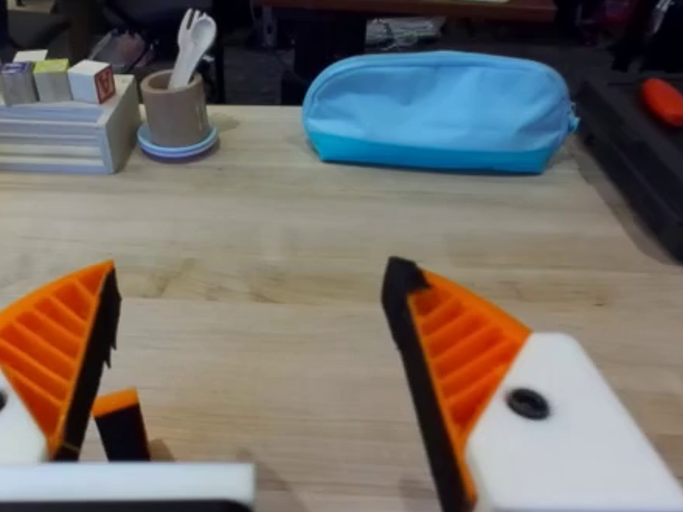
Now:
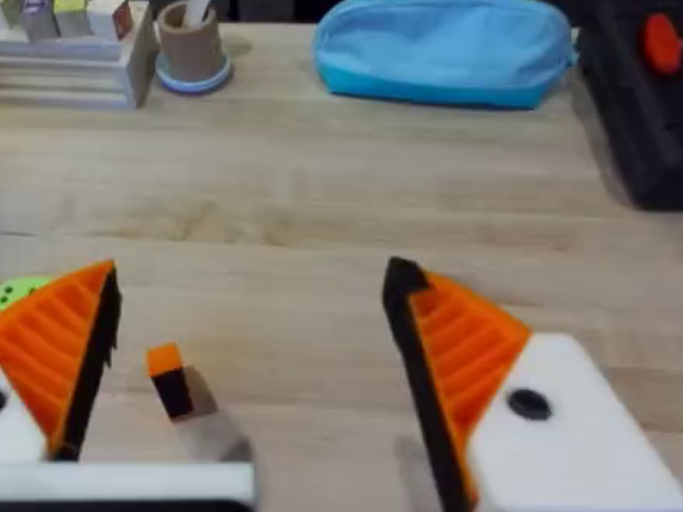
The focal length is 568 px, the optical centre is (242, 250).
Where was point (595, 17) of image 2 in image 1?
[589, 87]
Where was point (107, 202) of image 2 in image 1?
[72, 259]
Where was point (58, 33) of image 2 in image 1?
[36, 97]
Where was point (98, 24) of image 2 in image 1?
[79, 85]
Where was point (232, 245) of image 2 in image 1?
[214, 302]
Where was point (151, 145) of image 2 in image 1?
[127, 205]
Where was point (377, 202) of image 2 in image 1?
[382, 259]
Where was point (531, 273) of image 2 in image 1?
[572, 331]
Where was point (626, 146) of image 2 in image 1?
[650, 199]
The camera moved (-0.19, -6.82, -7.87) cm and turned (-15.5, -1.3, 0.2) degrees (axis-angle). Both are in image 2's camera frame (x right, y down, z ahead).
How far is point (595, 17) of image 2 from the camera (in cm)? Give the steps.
Match in image 1: (589, 87)
Lens distortion: small
With the camera's turn undone = (589, 87) rotated by (15.5, 1.3, -0.2) degrees = (653, -104)
Shift in y = -104 − 17 = -121 px
Pixels from centre = -104 − 250 = -354 px
Depth = (focal length × move down − pixels from centre × move ahead) ÷ shift = (568 × (-6.82) − (-354) × (-7.87)) ÷ (-121) = (-3873.76 − 2785.98) ÷ (-121) = -6659.74 ÷ (-121) = 55.0 cm
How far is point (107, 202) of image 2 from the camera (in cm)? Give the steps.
Match in image 1: (72, 259)
Lens distortion: small
With the camera's turn undone = (72, 259) rotated by (15.5, 1.3, -0.2) degrees = (80, 103)
Shift in y = 103 − 202 = -99 px
Pixels from centre = 103 − 250 = -147 px
Depth = (focal length × move down − pixels from centre × move ahead) ÷ shift = (568 × (-6.82) − (-147) × (-7.87)) ÷ (-99) = (-3873.76 − 1156.89) ÷ (-99) = -5030.65 ÷ (-99) = 50.8 cm
